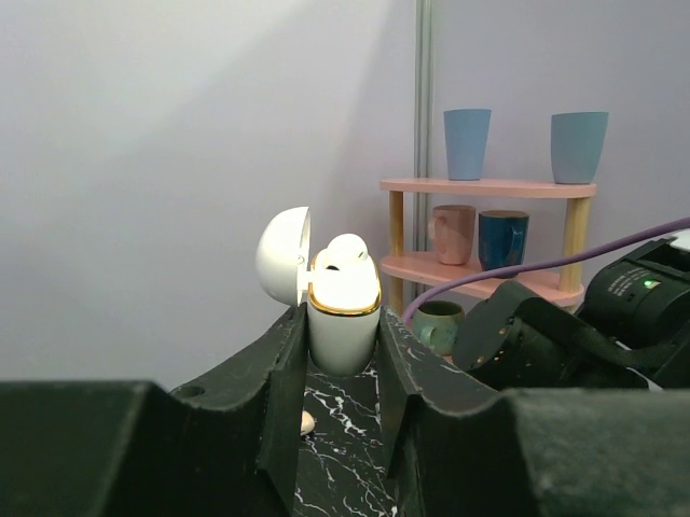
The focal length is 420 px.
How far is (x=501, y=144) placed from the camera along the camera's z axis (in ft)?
2.840

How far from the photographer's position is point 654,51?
0.658m

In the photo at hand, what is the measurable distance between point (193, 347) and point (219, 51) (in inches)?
19.68

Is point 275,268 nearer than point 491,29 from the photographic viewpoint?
Yes

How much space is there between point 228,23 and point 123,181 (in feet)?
1.010

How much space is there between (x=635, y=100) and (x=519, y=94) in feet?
0.669

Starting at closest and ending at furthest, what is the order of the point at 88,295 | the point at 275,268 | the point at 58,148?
the point at 275,268
the point at 58,148
the point at 88,295

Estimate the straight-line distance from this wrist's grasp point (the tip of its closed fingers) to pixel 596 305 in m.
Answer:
0.230

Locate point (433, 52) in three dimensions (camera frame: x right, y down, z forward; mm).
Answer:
(198, -476, 945)

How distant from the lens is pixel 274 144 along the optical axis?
76.9cm

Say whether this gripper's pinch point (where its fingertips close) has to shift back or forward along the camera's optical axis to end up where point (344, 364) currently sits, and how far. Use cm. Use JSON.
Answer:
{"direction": "back", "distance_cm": 2.3}

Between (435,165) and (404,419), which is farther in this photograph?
(435,165)

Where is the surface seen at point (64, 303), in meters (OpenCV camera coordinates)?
(-0.403, 0.058, 0.593)

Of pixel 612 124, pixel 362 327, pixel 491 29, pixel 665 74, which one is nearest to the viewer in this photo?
pixel 362 327

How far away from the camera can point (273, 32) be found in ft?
2.389

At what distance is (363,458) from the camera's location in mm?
587

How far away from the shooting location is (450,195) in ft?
3.259

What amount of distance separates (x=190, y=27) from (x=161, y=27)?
0.044 metres

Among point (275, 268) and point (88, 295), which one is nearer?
point (275, 268)

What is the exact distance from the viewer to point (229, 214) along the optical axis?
2.415 feet

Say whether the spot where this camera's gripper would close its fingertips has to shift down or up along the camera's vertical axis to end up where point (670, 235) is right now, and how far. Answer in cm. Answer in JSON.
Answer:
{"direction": "up", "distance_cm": 3.9}

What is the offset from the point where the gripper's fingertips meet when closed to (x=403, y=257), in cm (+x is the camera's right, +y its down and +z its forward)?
(12.4, -2.9, 75.2)

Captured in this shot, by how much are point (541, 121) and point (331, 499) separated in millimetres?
743

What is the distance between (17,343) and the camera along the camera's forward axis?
0.566m

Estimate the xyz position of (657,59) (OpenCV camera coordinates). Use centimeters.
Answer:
(49.1, -32.1, 65.8)

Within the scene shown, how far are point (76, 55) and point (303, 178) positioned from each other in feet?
1.318

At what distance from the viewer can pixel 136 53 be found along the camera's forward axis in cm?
59.9
